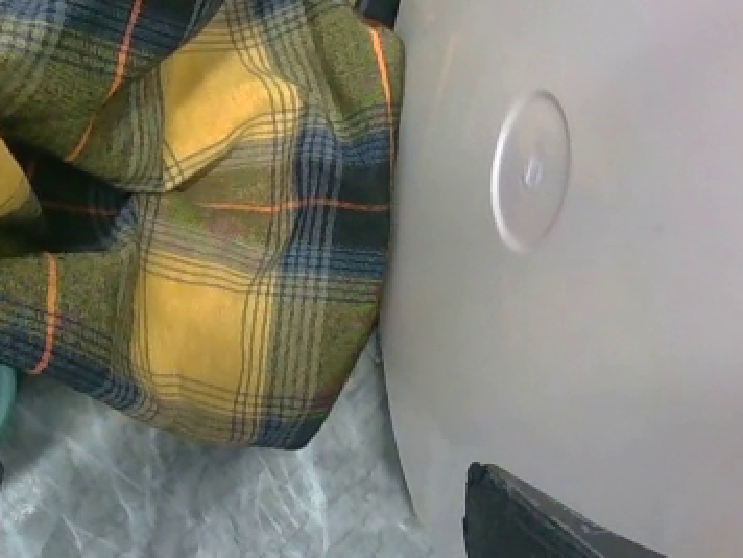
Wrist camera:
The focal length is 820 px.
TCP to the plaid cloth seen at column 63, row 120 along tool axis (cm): 10.8
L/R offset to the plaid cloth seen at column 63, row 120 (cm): left: 4.8
